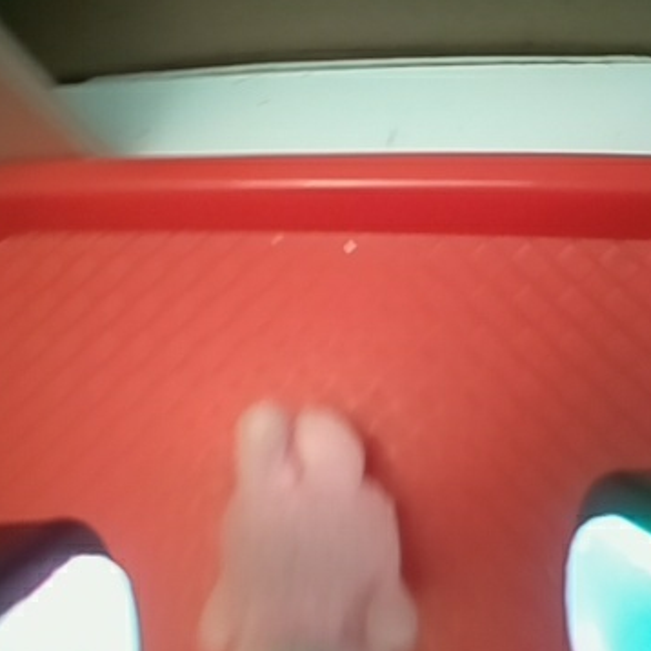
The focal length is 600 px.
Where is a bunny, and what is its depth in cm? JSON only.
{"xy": [308, 608], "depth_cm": 12.1}
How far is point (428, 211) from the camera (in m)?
0.164
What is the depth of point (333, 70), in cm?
18.7
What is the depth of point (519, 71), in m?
0.181
